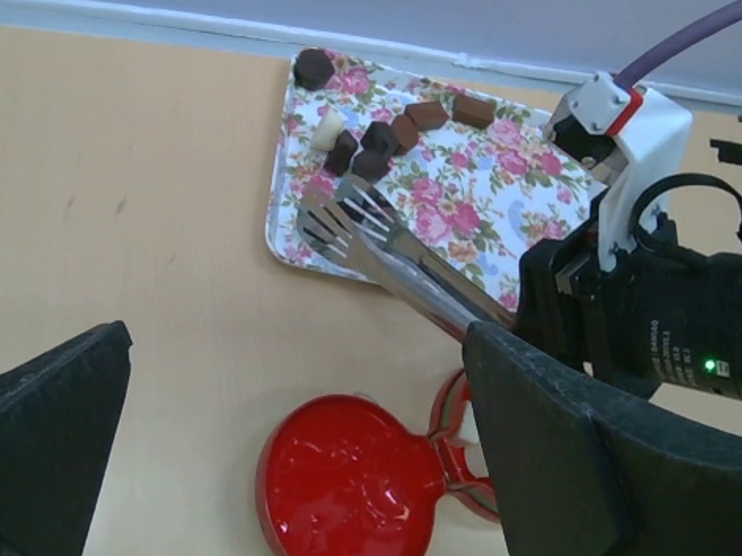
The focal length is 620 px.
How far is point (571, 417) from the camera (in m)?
0.092
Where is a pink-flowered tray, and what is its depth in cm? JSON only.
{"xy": [478, 193], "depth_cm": 51.4}
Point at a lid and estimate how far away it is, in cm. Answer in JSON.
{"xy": [349, 484], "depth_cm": 35.9}
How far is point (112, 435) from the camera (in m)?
0.138
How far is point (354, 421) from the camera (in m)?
0.375
